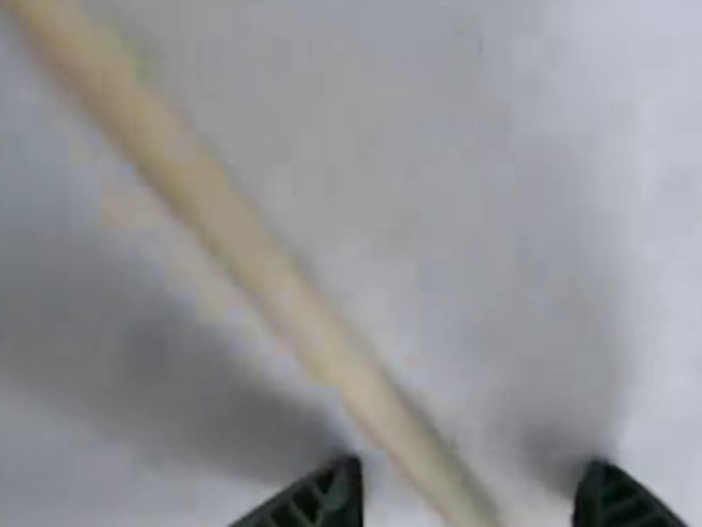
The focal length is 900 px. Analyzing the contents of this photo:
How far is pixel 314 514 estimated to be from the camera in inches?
4.64

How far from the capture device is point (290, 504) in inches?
4.51

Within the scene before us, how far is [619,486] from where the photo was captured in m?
0.116

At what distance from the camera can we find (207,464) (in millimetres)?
142

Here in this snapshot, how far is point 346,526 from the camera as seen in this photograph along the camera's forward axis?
0.116m

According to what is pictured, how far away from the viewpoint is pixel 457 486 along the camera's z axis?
14.4 centimetres

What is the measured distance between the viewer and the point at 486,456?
0.454 feet

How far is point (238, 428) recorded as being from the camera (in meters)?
0.135
